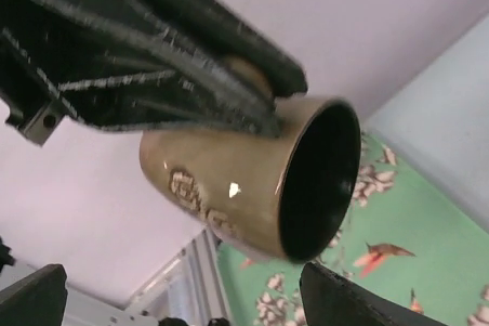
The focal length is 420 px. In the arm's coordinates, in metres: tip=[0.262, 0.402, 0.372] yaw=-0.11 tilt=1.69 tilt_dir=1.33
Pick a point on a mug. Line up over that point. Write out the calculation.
Mug: pixel (274, 196)
Where the gripper would land: below the picture
Offset right in the picture: about 0.040 m
Offset up in the picture: about 0.007 m
Picture right, in the arm's axes = (cos(yaw), sin(yaw)) = (cos(-0.11), sin(-0.11)) = (0.994, -0.110)
Picture up, in the arm's axes = (-sin(yaw), cos(yaw)) = (0.110, 0.994)
Move = offset right * picture right + offset up * picture up = 0.040 * (0.994, -0.110) + 0.007 * (0.110, 0.994) = (0.041, 0.003) m
New position = tip + move = (0.262, 0.402) + (0.041, 0.003) = (0.303, 0.405) m
Length of the move = sqrt(0.041^2 + 0.003^2) = 0.041 m
Lined up before the move (within 0.02 m)? 0.041 >= 0.02, so no
